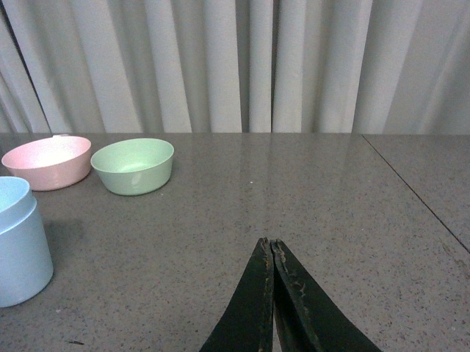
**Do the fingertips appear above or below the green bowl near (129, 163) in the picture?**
below

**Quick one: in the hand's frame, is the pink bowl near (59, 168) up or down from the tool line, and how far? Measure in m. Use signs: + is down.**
0.122

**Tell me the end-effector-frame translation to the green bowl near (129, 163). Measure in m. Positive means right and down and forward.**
-0.184, 0.148, 0.354

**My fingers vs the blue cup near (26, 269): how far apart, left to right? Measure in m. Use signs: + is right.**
-0.187

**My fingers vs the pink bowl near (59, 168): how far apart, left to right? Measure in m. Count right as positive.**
-0.258

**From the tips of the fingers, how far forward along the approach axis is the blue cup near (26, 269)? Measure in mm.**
100

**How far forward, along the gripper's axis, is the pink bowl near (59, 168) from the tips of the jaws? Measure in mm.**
287

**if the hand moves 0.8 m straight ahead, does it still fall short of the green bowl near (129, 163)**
no

